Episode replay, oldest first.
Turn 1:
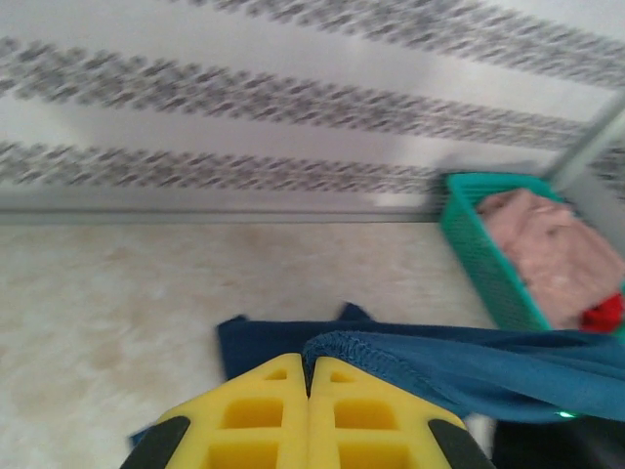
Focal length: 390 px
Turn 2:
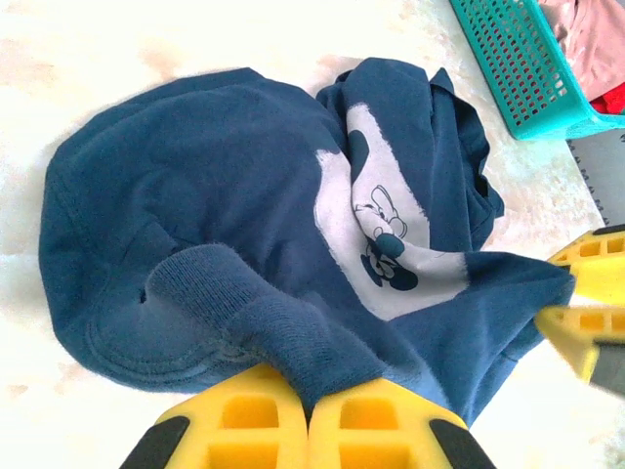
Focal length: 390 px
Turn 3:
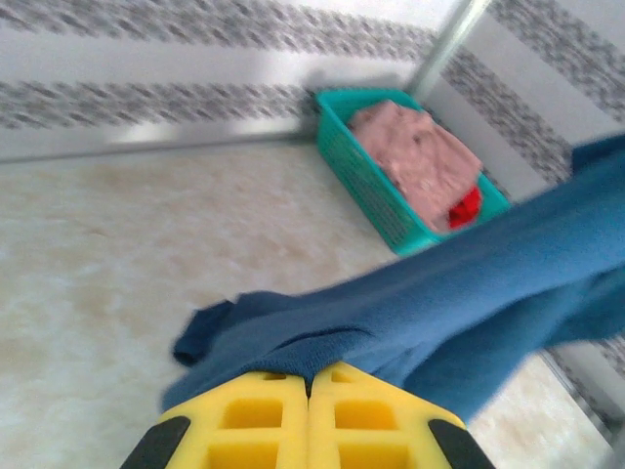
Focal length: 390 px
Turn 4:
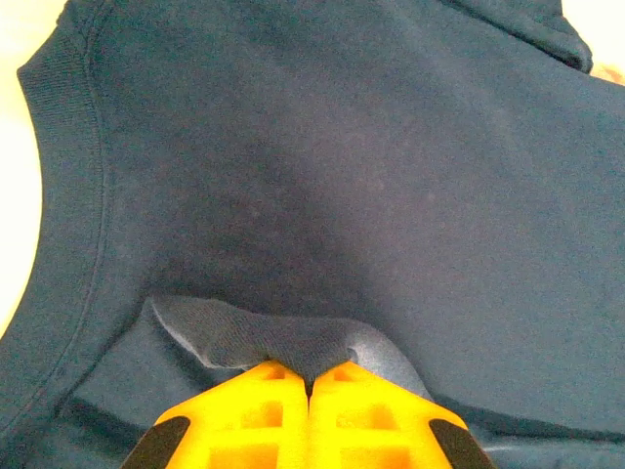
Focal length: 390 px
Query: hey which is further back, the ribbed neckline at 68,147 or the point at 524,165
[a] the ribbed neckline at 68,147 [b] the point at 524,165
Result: b
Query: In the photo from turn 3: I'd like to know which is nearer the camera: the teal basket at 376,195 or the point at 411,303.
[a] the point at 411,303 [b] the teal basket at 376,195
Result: a
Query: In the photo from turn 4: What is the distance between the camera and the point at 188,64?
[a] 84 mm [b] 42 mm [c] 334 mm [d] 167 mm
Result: d
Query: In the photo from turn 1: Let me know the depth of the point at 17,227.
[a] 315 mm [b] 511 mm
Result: b
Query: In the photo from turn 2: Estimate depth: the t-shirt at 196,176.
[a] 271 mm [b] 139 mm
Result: a
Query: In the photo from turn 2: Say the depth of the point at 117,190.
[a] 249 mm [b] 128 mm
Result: a
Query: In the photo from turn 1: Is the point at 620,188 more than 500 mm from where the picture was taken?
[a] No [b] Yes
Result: b
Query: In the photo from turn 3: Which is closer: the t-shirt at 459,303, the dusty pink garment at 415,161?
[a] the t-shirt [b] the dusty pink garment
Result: a
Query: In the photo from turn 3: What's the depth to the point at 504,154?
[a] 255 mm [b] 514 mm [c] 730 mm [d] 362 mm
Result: c
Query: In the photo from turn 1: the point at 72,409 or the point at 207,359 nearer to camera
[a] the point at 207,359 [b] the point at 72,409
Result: b
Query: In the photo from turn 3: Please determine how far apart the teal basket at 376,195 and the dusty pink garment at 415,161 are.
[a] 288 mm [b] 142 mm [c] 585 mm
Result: b
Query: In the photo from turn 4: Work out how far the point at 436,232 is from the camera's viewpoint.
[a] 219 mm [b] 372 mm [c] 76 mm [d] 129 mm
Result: a
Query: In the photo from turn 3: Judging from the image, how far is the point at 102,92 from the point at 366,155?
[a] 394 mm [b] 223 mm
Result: a
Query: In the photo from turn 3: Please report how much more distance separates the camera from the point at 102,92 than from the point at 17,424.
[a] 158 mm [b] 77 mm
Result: a
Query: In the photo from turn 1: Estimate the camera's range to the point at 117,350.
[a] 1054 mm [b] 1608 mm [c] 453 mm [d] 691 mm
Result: c
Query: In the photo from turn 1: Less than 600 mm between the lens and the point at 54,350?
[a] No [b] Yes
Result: b
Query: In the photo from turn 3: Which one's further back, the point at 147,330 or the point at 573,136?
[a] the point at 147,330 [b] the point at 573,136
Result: b
